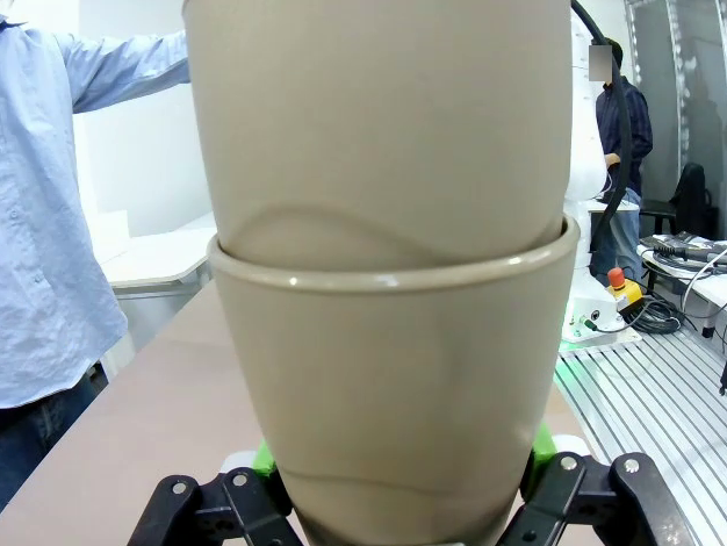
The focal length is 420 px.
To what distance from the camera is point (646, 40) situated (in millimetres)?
2497

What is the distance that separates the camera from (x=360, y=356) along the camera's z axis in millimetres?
65

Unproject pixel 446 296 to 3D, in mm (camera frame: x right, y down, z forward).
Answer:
(12, 3, 60)

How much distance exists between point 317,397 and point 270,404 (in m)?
0.014

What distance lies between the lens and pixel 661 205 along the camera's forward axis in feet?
7.629

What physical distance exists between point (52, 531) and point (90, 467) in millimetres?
100

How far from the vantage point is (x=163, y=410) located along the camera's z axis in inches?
18.28

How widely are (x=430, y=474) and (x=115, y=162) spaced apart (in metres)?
2.281

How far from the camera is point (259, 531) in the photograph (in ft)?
0.250

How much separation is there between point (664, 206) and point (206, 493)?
120.77 inches

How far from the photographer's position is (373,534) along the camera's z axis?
0.282 feet

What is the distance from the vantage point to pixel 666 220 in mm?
2315

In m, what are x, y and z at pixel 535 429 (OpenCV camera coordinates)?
(0.040, 0.036, 0.086)

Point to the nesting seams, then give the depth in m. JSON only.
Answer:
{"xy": [389, 274], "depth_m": 0.060}

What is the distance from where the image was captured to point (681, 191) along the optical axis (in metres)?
1.941

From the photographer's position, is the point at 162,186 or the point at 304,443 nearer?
the point at 304,443

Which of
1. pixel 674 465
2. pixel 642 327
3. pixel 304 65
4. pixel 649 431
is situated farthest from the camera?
pixel 642 327

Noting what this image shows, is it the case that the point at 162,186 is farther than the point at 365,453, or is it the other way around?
the point at 162,186
